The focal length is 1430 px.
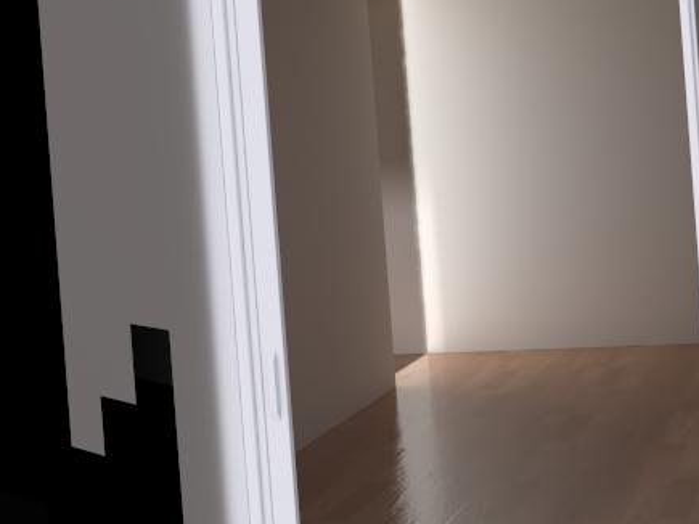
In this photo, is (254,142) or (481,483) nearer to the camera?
(254,142)

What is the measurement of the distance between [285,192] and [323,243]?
1.93 ft

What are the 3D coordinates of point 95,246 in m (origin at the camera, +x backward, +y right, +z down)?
(-3.66, -0.63, -0.04)

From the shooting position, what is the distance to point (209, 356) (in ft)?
11.8

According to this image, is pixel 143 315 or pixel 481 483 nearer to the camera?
pixel 143 315

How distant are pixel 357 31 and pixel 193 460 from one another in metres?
5.27

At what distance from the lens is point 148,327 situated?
143 inches

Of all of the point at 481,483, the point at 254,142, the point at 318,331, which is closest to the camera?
the point at 254,142

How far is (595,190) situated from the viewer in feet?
31.5

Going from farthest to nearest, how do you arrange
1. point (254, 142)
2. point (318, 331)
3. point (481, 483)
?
1. point (318, 331)
2. point (481, 483)
3. point (254, 142)

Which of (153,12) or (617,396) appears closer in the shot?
(153,12)

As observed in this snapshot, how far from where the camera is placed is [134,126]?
11.8 ft

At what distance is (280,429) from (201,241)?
0.50 metres

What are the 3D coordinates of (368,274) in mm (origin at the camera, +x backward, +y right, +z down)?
(-8554, 117, 69)

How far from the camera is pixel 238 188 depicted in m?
3.54

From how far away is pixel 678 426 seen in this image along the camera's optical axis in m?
7.09

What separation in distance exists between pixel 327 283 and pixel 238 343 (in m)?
4.32

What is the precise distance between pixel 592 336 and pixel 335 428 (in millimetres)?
2576

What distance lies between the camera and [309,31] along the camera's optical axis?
778 cm

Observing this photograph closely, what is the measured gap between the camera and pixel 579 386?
838cm

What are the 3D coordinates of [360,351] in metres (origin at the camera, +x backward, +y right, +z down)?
(-8.36, 0.07, 0.51)

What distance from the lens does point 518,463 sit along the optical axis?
6.67 metres

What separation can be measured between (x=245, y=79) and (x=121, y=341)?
727 mm
